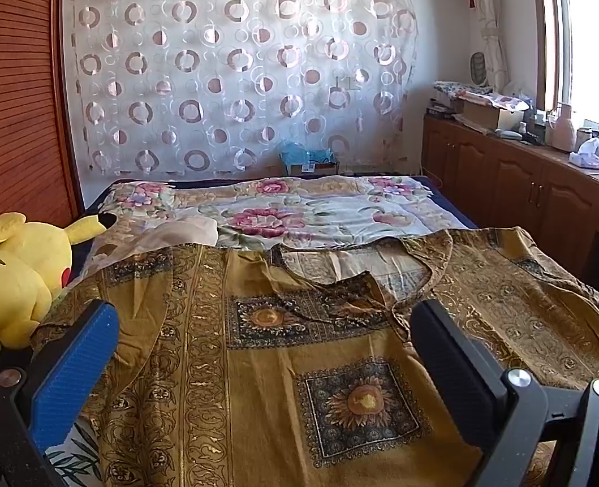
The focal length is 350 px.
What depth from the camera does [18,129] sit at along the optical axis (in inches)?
28.63

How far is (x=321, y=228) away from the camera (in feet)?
3.828

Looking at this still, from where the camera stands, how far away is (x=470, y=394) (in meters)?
0.074

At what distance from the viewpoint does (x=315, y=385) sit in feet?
0.944

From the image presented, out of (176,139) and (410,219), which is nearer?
(410,219)

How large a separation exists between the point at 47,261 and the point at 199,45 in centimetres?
162.8

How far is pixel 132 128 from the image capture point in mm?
1860

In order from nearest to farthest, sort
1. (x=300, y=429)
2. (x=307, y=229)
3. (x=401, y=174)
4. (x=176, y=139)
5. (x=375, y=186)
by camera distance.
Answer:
(x=300, y=429)
(x=307, y=229)
(x=375, y=186)
(x=176, y=139)
(x=401, y=174)

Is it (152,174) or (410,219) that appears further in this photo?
(152,174)

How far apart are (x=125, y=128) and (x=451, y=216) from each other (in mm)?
1834

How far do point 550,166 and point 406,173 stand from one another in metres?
1.160

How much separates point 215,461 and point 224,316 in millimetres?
168

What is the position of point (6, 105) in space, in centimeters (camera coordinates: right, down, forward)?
(-79.5, -36.0, 65.0)

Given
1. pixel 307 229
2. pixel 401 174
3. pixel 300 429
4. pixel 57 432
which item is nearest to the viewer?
pixel 57 432

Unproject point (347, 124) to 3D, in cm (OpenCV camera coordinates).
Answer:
(31.1, -73.8, 209.4)

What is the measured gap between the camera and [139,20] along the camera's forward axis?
1563 millimetres

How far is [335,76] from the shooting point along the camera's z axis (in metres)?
1.945

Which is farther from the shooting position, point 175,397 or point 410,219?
point 410,219

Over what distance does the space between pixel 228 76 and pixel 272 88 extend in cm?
27.3

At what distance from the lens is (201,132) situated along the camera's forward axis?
1.958 meters

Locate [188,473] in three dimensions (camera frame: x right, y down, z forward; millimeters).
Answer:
(-71, 164, 198)

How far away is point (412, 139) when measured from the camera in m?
2.216

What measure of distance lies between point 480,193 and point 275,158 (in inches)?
48.97
